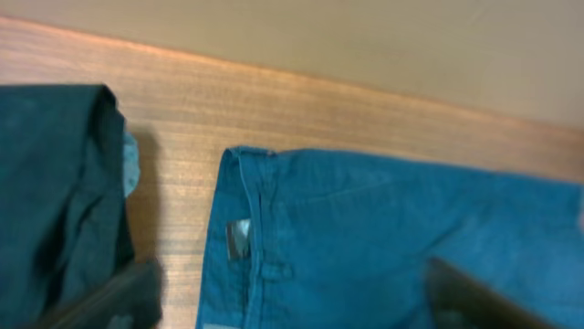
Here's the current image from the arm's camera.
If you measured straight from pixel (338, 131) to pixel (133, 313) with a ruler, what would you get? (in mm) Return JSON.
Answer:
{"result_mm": 320}
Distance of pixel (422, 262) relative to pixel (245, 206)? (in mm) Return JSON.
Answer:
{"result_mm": 197}
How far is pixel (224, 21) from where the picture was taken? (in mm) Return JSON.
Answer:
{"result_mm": 327}
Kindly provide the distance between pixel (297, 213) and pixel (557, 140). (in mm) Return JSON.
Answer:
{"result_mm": 467}
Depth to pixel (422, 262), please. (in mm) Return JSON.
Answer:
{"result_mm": 315}
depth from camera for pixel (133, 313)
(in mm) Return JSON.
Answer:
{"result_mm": 81}
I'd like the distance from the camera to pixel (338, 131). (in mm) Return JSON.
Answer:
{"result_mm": 372}
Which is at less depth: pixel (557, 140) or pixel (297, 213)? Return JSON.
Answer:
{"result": "pixel (297, 213)"}
